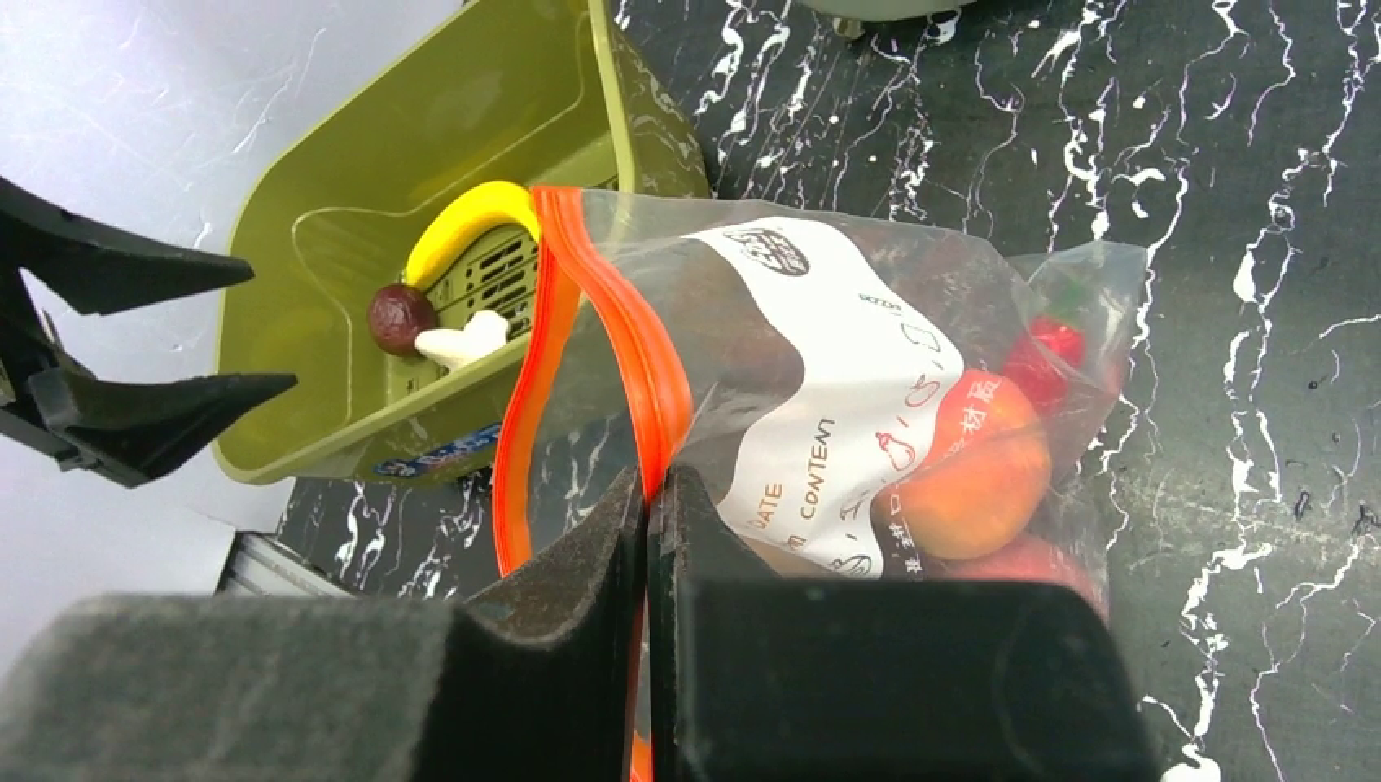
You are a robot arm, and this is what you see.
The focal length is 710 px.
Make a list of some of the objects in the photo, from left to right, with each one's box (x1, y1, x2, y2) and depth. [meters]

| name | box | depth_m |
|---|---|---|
| olive green container | [213, 0, 708, 484] | 0.532 |
| yellow banana | [402, 181, 541, 290] | 0.595 |
| white garlic | [414, 310, 508, 371] | 0.569 |

